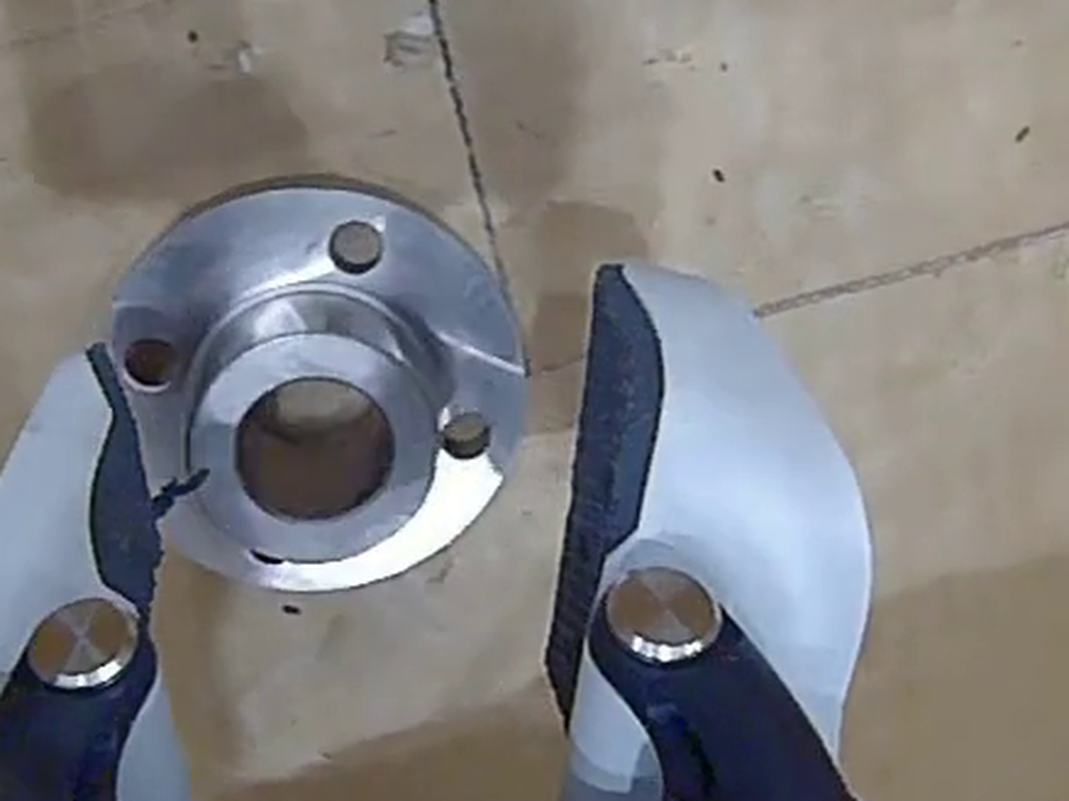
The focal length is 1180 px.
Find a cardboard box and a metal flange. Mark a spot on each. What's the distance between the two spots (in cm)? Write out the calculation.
Cardboard box: at (889, 6), depth ≈ 14.4 cm
Metal flange: at (318, 416), depth ≈ 14.3 cm
Offset in the image plane ≈ 8.8 cm
Depth offset = 14.4 − 14.3 = 0.1 cm
Straight-line distance = √(offset in the image plane² + depth offset²) = √(8.8² + 0.1²) = 8.8 cm
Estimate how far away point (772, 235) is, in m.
0.156
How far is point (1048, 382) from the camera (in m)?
0.170
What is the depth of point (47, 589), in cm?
9.5
